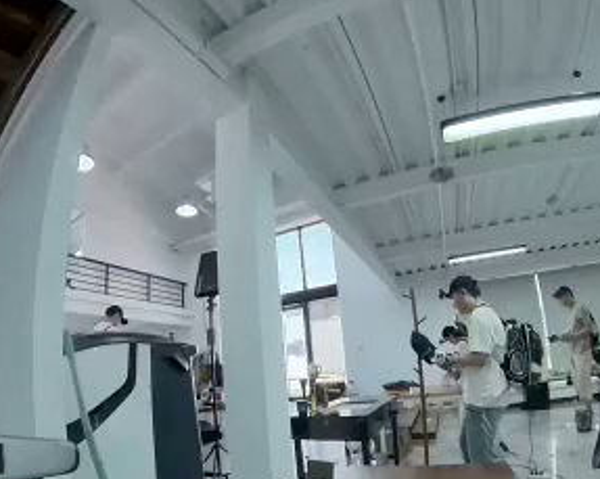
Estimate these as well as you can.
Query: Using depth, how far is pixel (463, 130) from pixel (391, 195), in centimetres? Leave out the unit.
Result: 107.7
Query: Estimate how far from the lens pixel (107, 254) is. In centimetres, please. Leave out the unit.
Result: 615.8
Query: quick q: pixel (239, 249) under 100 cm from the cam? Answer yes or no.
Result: no
